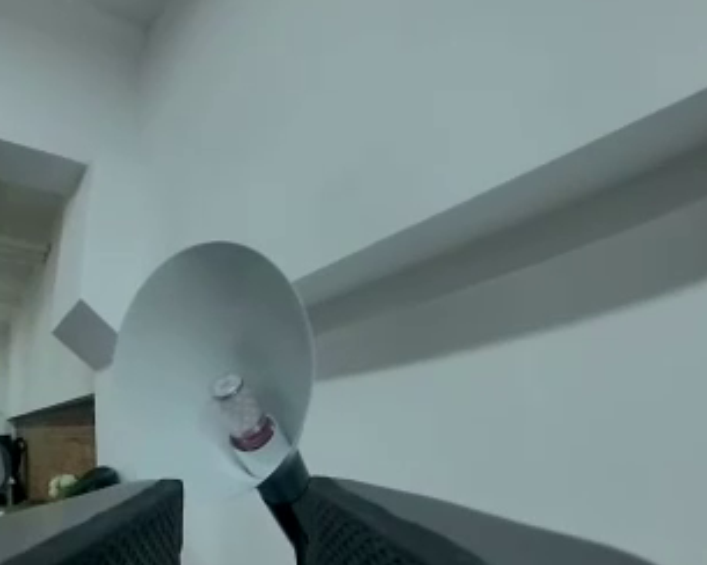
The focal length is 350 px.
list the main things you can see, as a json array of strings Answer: ["lamp with a cone-shaped shade", "bulb", "gripper fingers", "wall", "ledge", "grey square on the wall", "brown wooden-looking panel", "counter"]
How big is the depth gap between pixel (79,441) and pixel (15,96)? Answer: approx. 810 millimeters
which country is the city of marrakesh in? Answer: morocco
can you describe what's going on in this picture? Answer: the camera is looking up past two dark textured gripper fingers at a white cone-shaped lamp with a clear bulb inside. behind it are plain pale walls with a long ledge casting a shadow. off to the left there's an opening and a bit of a counter with some items on it.
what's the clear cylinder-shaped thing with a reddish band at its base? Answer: it looks like a light bulb.
